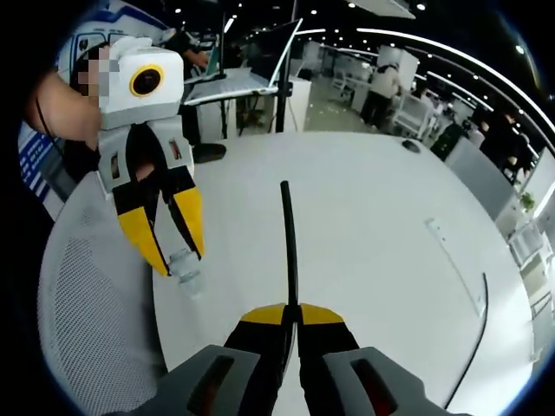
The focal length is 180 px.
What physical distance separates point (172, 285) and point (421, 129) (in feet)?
9.810

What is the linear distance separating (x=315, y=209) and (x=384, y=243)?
0.489 feet

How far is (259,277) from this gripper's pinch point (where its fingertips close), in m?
0.129

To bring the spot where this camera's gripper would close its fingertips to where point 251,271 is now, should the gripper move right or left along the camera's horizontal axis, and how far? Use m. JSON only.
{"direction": "left", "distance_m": 0.053}

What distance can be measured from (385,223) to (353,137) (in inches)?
15.96

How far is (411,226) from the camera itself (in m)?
0.343

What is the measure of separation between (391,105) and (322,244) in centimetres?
345.0

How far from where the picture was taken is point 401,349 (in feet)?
0.581

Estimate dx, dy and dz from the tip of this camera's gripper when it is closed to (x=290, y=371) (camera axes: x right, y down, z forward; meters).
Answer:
(0.003, 0.129, 0.038)

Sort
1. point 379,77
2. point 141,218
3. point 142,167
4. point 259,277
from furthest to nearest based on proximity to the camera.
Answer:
point 379,77 > point 259,277 > point 142,167 > point 141,218

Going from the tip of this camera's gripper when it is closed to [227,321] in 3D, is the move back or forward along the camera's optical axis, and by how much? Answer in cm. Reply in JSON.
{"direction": "forward", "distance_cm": 7.3}

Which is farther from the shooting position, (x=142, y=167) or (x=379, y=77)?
(x=379, y=77)

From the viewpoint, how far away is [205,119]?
146.8 centimetres

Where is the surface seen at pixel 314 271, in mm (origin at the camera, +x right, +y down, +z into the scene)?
(43, 84, 260)

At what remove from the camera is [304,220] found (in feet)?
1.056

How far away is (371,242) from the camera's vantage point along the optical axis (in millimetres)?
305

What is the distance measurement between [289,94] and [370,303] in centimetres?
66.2

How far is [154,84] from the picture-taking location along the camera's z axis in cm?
8.5

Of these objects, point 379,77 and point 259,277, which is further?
point 379,77

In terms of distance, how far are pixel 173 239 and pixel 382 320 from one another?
1.170 ft

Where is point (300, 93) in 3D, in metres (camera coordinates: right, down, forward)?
(0.151, -1.234, 1.551)

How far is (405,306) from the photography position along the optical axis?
8.88 inches

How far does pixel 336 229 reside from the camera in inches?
12.45

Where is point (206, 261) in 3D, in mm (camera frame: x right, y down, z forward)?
(-117, 69, 250)

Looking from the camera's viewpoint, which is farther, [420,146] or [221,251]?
[420,146]

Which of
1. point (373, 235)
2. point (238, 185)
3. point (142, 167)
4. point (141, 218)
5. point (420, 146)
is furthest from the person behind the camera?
point (420, 146)

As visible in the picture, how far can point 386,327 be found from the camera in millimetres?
204
